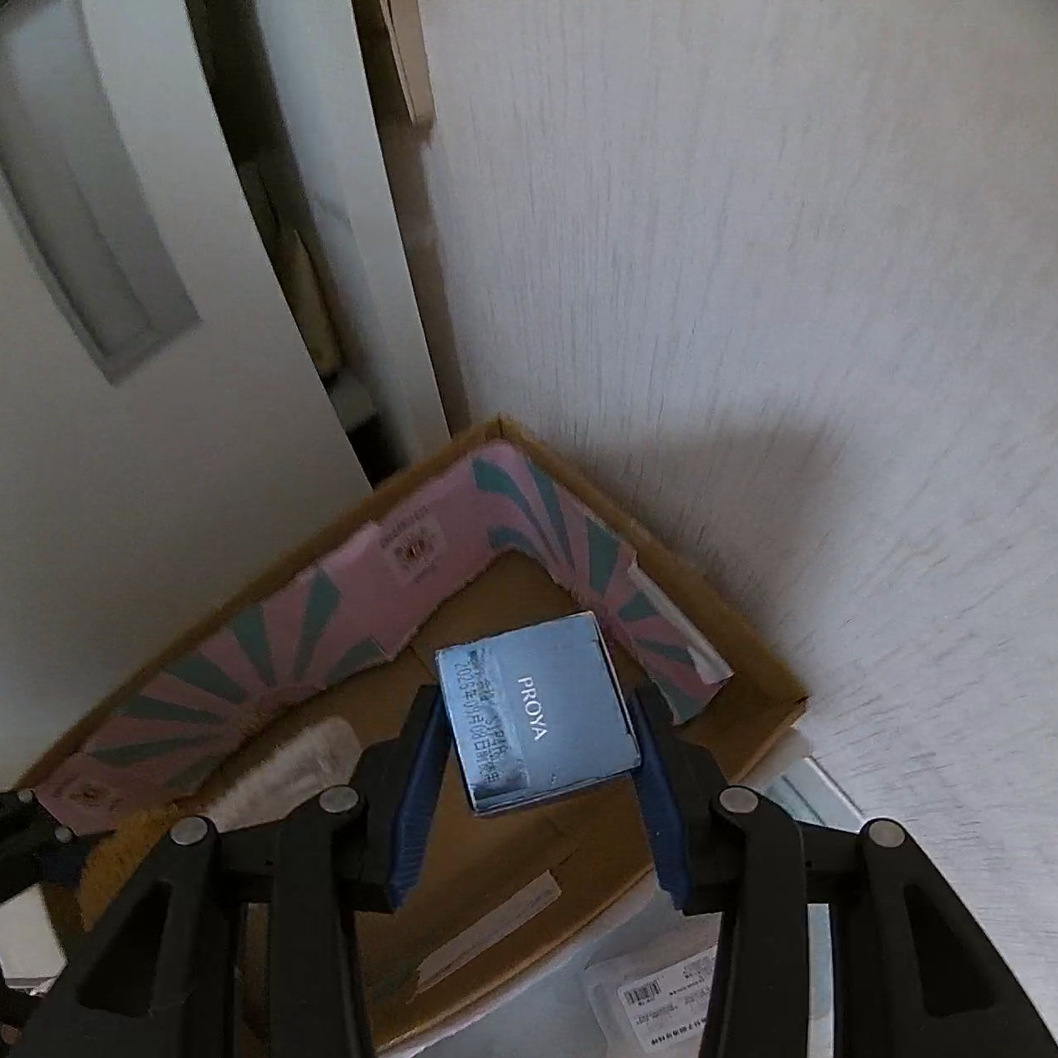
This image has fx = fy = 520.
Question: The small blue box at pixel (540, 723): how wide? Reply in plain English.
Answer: Side to side, the width of the small blue box at pixel (540, 723) is about 0.035 m.

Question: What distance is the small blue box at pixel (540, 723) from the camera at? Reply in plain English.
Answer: Relative to the camera, the small blue box at pixel (540, 723) sits at a depth of 0.100 m.

